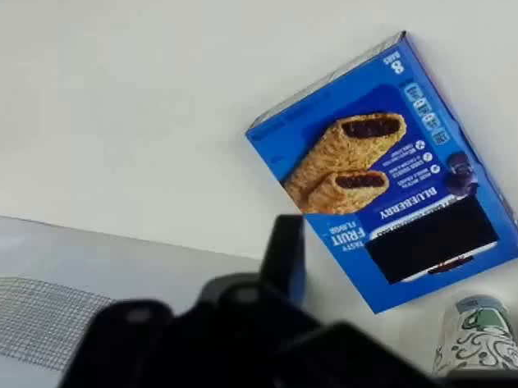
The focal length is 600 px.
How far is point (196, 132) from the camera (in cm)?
52.9
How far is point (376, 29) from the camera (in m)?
0.46
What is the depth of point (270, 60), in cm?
48.7
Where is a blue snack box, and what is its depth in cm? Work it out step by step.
Position in the image: (387, 166)
Opposite edges: (322, 79), (447, 285)
Span in pixels = √((447 - 322)² + (285 - 79)²) = 241 px
True span ≈ 20.1 cm
Distance from the camera = focal length × true span / span in pixels = 600 × 20.1 / 241 = 50.0 cm
